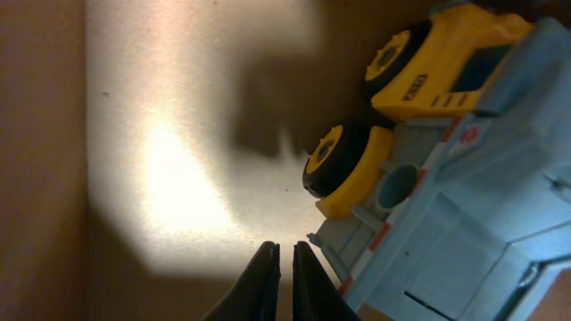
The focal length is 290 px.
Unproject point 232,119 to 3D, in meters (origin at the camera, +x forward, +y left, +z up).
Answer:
(0.127, 0.022, 0.018)

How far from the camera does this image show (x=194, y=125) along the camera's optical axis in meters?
0.13

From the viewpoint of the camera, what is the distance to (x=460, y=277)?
0.281ft

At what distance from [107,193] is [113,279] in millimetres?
43

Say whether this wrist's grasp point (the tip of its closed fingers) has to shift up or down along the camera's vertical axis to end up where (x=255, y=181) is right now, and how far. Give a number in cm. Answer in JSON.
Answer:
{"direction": "up", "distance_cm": 2.5}

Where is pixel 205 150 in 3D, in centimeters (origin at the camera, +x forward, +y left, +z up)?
(12.9, 3.4, 0.4)

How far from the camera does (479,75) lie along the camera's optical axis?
3.17 inches

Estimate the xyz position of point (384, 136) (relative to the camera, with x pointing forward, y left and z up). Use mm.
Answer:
(96, -34, 7)

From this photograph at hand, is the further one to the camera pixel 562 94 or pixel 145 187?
pixel 145 187

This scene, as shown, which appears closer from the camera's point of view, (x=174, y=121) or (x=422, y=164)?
(x=422, y=164)

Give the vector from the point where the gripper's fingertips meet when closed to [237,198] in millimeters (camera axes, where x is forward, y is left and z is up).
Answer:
(39, 21, 17)

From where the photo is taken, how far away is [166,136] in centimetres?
12.6

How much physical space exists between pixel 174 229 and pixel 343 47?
0.11 meters

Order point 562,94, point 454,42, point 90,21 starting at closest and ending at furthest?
point 562,94, point 454,42, point 90,21

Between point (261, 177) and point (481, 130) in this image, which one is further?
point (261, 177)

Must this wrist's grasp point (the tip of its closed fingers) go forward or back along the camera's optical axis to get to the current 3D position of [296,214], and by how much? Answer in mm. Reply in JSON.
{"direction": "forward", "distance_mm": 43}

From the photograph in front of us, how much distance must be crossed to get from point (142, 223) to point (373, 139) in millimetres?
107

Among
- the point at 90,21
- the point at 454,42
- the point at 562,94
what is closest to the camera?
the point at 562,94

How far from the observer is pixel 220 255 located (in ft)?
0.46

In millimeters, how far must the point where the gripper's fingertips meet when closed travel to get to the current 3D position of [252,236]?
46

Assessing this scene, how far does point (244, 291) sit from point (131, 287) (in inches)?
3.95

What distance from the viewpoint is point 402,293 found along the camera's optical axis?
80 millimetres

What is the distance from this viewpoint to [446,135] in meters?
0.07

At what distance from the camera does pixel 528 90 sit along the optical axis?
0.07 meters

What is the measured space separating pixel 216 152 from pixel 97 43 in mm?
65

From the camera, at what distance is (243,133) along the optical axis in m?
0.13

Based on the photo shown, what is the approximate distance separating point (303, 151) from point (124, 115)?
0.08 m
